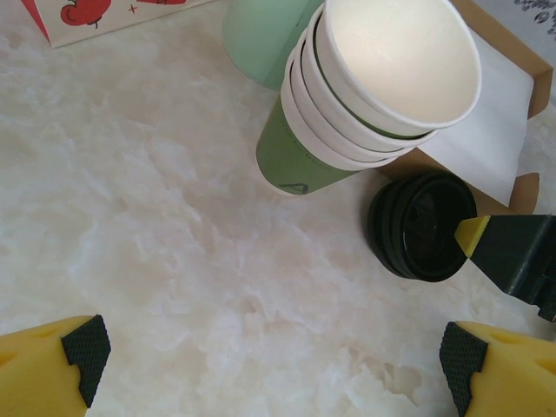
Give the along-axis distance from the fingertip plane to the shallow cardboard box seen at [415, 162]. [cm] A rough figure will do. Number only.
22
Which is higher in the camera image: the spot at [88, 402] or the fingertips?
the fingertips
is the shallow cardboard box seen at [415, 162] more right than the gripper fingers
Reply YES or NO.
YES
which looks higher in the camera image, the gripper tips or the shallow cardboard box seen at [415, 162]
the shallow cardboard box seen at [415, 162]
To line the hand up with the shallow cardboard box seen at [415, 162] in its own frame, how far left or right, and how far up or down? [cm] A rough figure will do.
right: 12, down: 2
